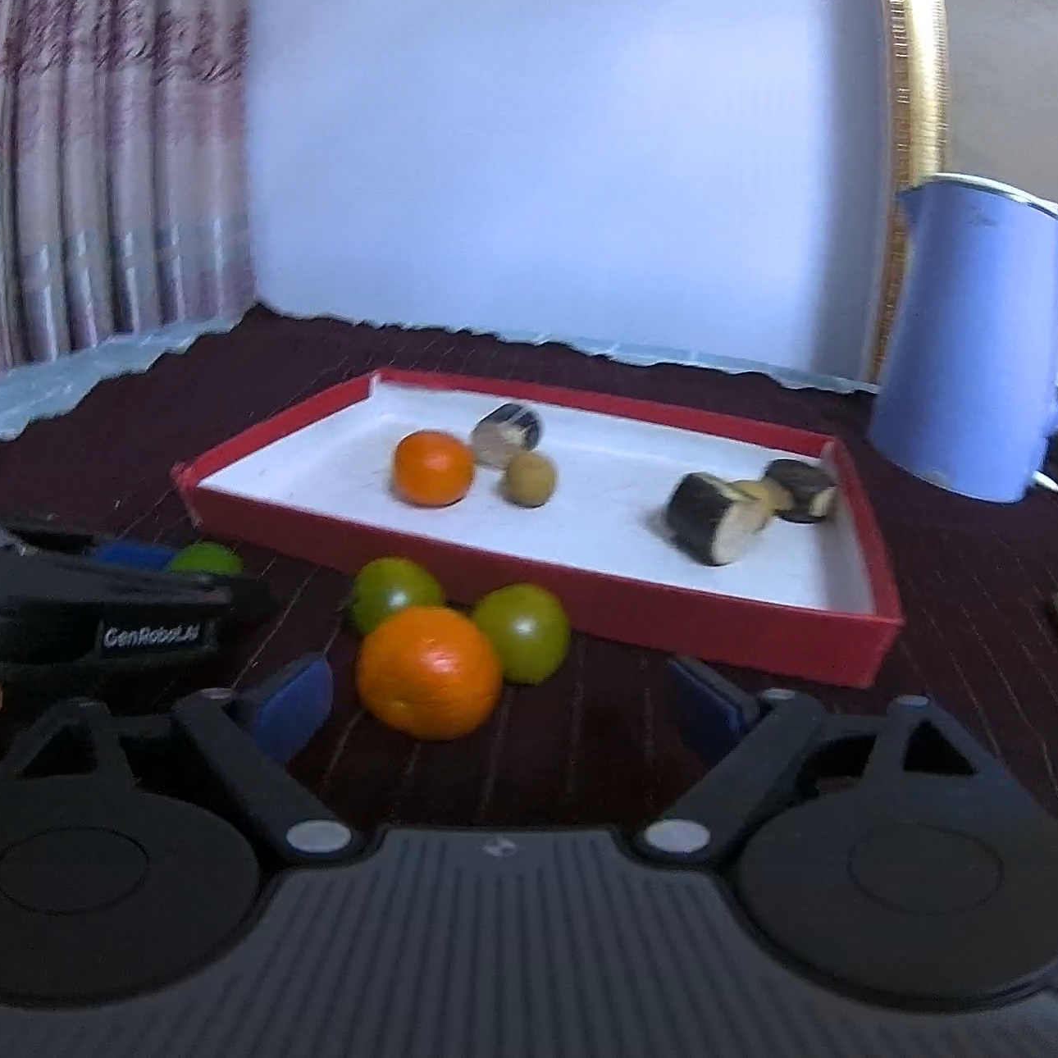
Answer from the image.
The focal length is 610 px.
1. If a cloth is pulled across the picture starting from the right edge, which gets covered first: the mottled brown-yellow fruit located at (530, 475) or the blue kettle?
the blue kettle
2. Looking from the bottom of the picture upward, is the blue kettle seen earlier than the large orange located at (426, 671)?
no
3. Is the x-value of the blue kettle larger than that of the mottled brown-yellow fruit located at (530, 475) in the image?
yes
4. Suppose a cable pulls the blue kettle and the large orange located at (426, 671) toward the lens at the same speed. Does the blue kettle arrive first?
no
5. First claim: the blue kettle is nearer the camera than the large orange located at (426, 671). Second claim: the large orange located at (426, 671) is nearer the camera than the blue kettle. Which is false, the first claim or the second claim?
the first claim
